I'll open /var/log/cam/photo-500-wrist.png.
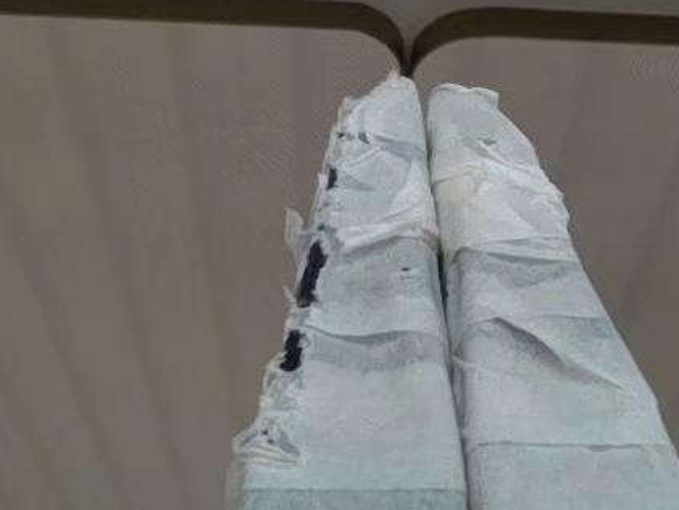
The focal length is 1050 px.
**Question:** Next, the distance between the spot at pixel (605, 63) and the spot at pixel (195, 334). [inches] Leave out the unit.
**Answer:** 10.2

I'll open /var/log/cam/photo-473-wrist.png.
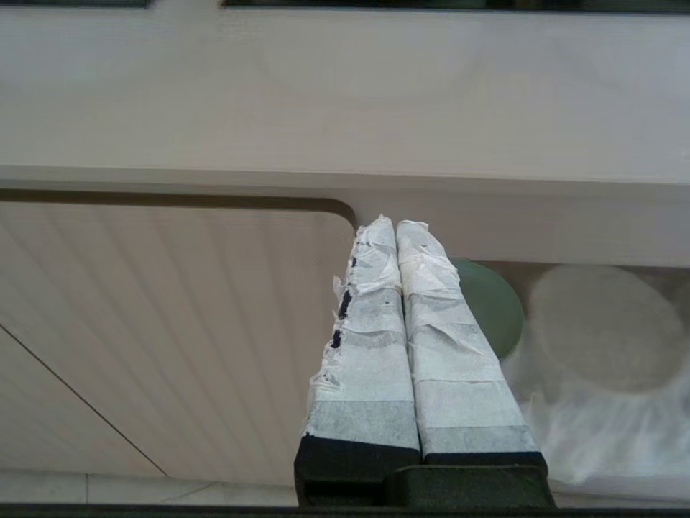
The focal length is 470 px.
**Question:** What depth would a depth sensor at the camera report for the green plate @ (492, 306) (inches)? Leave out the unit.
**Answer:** 29.8

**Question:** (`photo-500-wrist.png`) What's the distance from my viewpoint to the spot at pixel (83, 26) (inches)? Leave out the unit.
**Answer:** 14.3

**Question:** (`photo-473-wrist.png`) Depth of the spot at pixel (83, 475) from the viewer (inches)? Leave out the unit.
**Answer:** 41.4

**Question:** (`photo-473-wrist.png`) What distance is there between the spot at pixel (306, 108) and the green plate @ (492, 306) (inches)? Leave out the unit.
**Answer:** 19.9

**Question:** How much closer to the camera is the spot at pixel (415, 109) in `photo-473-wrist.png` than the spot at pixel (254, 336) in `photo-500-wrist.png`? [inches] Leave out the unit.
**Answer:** 6.0

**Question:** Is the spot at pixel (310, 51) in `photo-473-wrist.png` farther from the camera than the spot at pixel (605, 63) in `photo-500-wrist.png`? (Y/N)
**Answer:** Y

